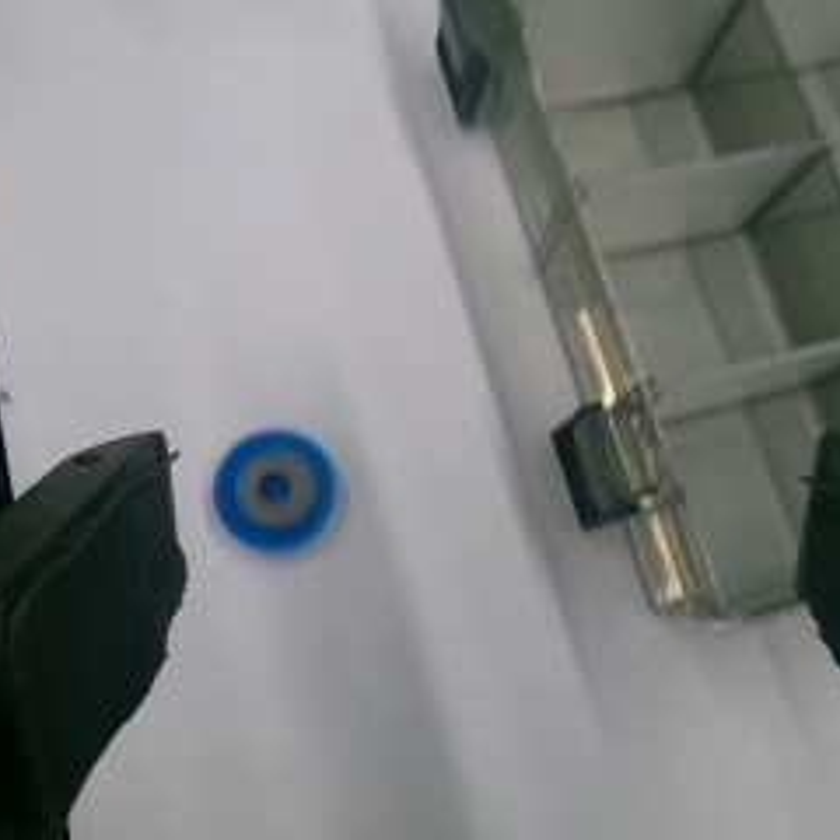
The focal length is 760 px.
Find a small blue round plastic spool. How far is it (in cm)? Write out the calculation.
Location: (278, 477)
Edges: (233, 448), (317, 533)
Size in the image = √((317 − 233)² + (533 − 448)²) = 120 px
Physical size ≈ 2.8 cm
Distance = focal length × physical size / size in the image = 760 × 2.8 / 120 = 17.7 cm
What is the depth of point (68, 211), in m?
0.20
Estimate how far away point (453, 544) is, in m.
0.19
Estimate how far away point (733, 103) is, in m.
0.21
